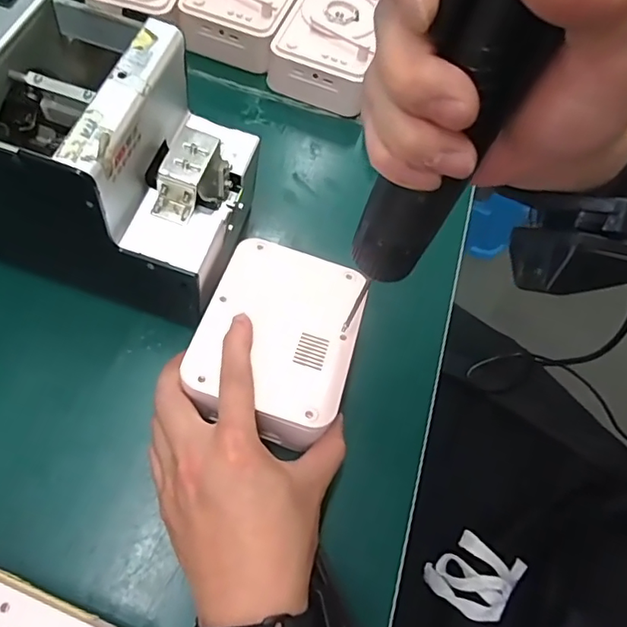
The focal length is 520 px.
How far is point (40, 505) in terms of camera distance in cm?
31.1

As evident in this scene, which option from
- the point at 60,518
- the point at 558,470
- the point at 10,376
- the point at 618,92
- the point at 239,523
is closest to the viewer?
the point at 618,92

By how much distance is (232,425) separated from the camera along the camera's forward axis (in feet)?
0.907

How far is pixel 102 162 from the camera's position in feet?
0.852

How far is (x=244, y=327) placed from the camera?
318 millimetres

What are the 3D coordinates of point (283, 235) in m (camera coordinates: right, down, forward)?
(-0.028, -0.065, 0.436)

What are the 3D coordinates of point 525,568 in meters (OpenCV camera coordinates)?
(0.161, 0.197, 0.414)

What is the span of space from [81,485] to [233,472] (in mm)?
124

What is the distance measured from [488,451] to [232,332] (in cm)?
28.9

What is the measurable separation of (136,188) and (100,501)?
20.2cm

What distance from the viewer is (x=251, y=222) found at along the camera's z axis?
1.429 feet

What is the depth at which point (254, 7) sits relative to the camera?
479 millimetres

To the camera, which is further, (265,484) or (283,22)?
(283,22)

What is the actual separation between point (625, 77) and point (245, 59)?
0.416 m

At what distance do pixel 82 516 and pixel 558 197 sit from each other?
0.318 meters

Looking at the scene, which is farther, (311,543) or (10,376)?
(10,376)

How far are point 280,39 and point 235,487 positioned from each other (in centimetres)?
39.7

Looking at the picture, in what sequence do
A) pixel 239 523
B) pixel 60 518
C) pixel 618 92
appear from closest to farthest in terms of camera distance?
1. pixel 618 92
2. pixel 239 523
3. pixel 60 518

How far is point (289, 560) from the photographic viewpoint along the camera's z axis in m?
0.255

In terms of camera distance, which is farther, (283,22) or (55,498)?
(283,22)

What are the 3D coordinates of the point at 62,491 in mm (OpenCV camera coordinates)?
(-160, 113, 317)

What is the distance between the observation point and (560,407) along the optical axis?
519mm

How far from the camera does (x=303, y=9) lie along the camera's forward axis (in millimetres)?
491
